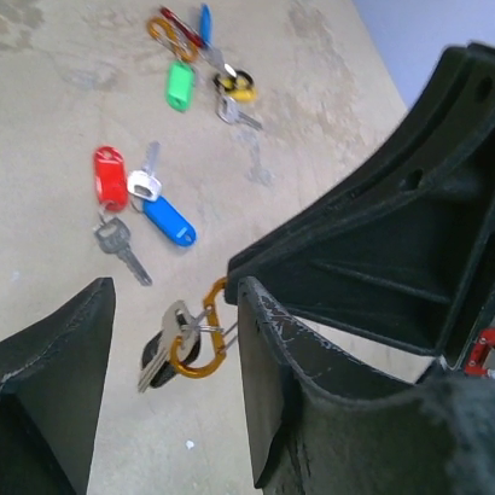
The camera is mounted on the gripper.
To grasp the red-tagged key at <108, 159>, the gripper must open about 2.0 cm.
From the lens, the silver key at <114, 234> is about 31.5 cm away.
When the green tag at <180, 73> and the blue clip at <159, 210> are compared by distance to the camera, the closer is the blue clip.
